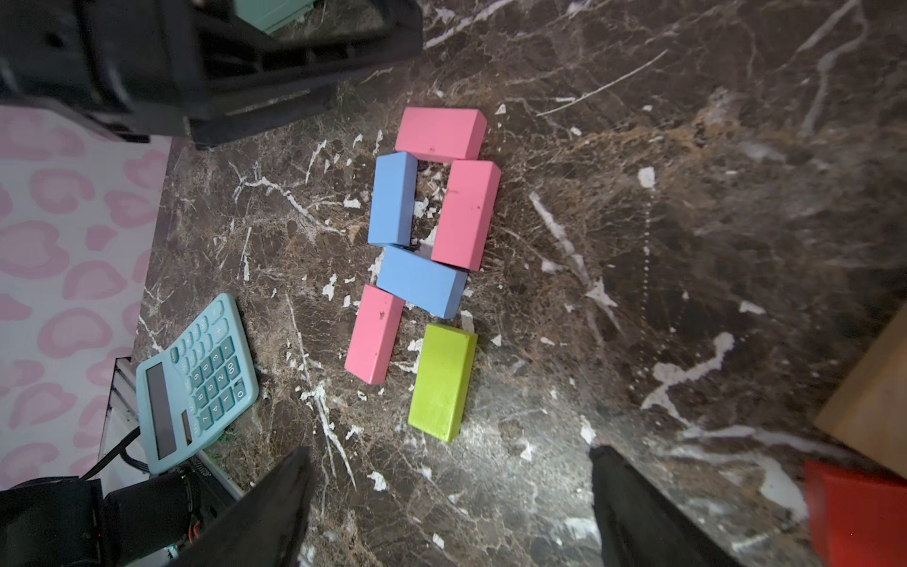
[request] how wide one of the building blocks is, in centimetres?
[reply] ~2.9 cm
